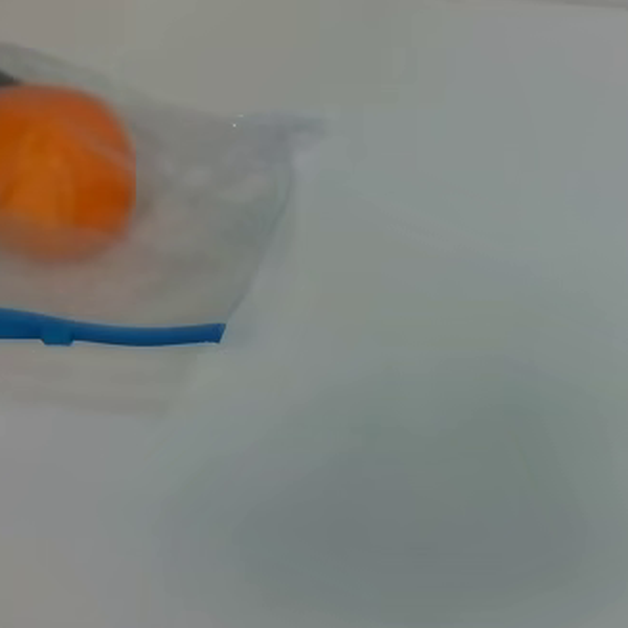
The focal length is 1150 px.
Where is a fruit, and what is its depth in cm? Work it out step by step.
Pixel: (43, 154)
Opposite edges: (43, 87), (43, 257)
Apparent size = 257 - 87 = 170 px
Real size ≈ 7.2 cm
Depth = focal length · real size / apparent size = 1150 · 7.2 / 170 = 48.7 cm
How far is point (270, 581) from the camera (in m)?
0.426
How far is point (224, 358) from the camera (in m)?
0.500
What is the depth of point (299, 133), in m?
0.600
